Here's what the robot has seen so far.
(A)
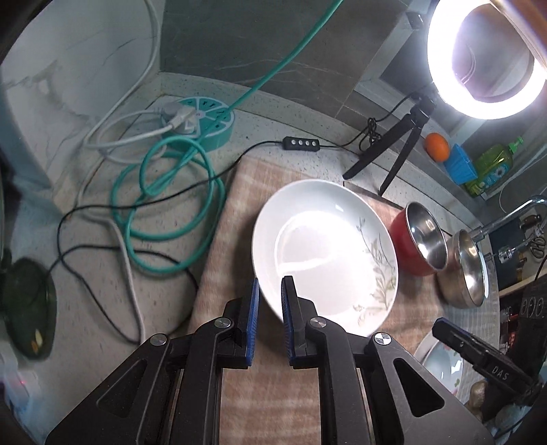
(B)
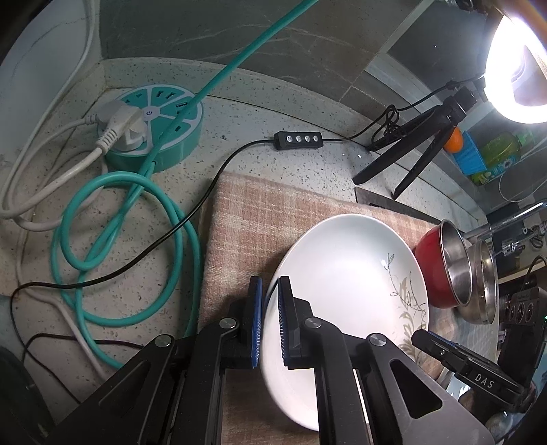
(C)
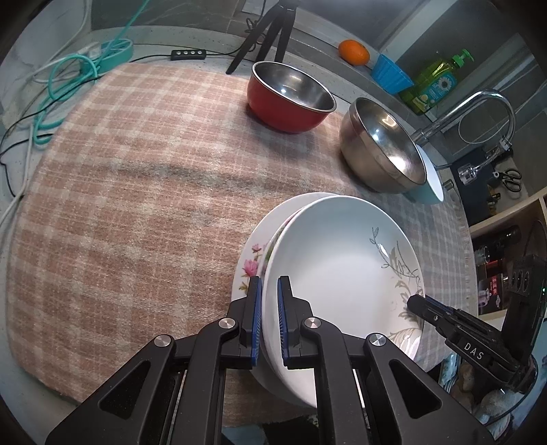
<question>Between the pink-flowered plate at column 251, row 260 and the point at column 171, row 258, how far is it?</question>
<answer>Approx. 6.5 cm</answer>
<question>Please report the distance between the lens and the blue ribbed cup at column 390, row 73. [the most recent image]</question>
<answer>Approx. 33.0 cm</answer>
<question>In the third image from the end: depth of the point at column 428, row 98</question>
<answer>Approx. 19.5 cm</answer>
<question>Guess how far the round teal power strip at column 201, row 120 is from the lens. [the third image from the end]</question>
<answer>Approx. 27.3 cm</answer>
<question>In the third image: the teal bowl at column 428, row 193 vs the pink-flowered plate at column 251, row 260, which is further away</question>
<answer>The teal bowl</answer>
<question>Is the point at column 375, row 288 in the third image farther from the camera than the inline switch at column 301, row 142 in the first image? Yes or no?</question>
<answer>No</answer>
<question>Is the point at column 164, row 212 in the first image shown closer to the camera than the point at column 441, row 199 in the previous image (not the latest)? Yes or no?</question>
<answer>Yes</answer>
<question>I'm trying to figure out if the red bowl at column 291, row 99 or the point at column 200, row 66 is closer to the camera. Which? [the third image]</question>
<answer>The red bowl at column 291, row 99</answer>
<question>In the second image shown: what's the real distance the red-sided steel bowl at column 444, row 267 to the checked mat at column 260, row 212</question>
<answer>Approx. 19.1 cm</answer>
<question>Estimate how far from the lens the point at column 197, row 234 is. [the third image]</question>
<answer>Approx. 16.7 cm</answer>
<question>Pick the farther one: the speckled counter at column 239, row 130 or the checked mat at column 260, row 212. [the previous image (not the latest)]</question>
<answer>The speckled counter</answer>
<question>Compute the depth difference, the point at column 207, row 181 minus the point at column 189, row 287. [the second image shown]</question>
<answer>Approx. 3.8 cm</answer>
